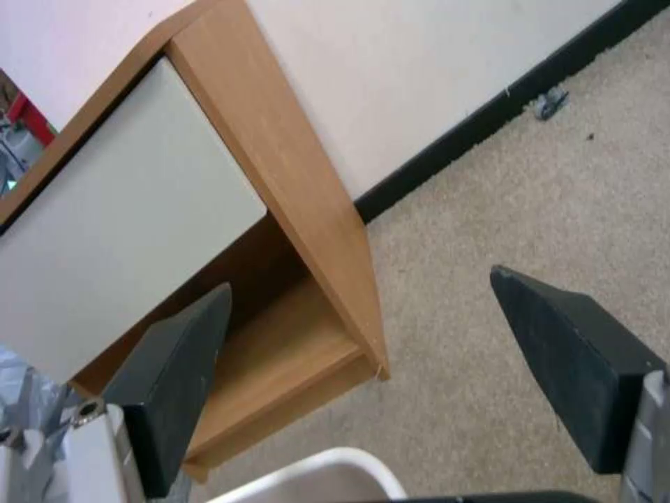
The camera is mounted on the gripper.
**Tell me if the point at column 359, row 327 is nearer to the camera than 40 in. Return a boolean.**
True

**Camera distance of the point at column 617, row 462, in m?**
0.08 m

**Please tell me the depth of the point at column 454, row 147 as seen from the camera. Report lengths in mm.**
727 mm

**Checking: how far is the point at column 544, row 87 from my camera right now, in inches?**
27 in

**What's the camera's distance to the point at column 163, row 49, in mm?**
305 mm

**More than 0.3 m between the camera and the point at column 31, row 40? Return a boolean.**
True

